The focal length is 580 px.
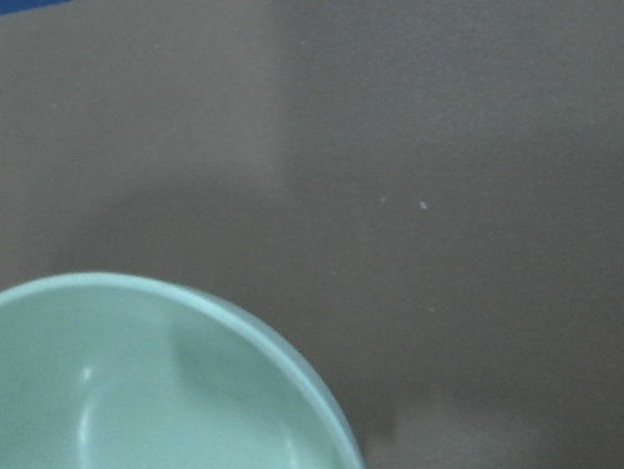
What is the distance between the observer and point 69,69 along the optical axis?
23.1cm

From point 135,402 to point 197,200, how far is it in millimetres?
74

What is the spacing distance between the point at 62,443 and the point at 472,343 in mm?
142

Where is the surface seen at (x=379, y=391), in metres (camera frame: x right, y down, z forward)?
(0.023, 0.053, 0.198)

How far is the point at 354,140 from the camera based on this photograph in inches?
8.02

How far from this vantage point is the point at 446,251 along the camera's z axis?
195 mm

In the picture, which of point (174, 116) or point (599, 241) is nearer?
point (599, 241)

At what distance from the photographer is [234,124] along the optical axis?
0.703 ft

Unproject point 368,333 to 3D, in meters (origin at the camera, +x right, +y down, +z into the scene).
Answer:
(0.019, 0.034, 0.200)

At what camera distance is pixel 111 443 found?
19.9 centimetres

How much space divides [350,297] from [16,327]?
0.351ft

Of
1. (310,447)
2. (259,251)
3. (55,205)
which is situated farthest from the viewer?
(55,205)

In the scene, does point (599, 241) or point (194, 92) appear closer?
point (599, 241)

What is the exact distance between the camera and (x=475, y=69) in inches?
7.65

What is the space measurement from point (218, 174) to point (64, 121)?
0.231 feet

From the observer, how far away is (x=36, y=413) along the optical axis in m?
0.19

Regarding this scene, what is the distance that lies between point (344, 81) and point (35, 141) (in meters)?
0.13

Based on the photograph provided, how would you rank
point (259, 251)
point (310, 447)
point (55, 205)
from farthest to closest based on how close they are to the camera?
point (55, 205)
point (259, 251)
point (310, 447)

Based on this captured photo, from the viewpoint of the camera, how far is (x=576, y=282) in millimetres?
186

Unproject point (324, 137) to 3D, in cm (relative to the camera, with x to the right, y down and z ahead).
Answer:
(0.4, -3.5, 20.6)

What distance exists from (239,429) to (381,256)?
0.244 ft

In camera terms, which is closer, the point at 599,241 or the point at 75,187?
the point at 599,241

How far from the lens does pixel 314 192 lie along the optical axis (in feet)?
0.68
